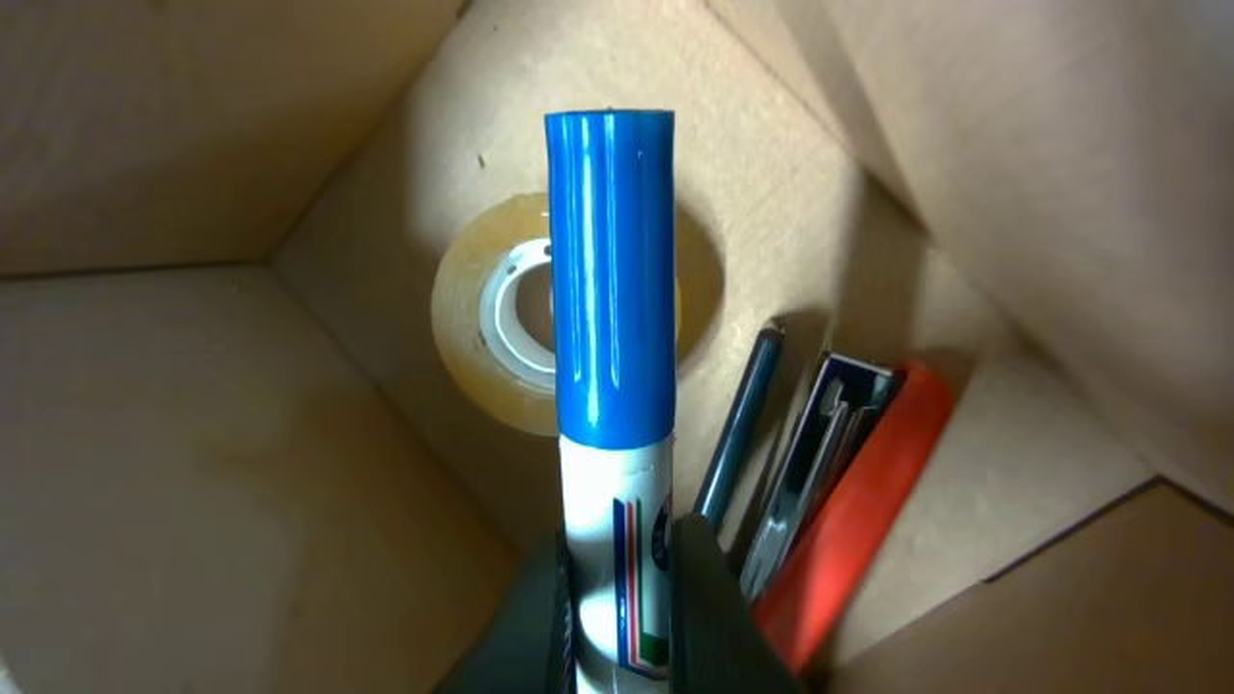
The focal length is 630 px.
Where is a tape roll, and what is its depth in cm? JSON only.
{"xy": [498, 363], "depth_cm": 14.8}
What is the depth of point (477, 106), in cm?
15.5
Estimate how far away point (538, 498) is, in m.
0.169
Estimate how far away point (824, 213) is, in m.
0.138
